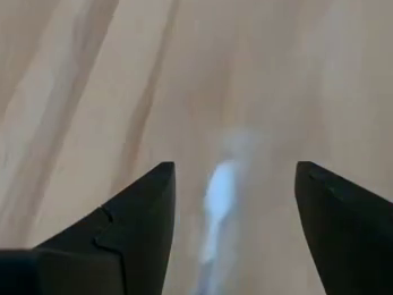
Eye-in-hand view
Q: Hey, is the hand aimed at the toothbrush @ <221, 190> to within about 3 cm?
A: No.
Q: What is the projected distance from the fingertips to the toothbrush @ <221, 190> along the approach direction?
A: 0.088 m.
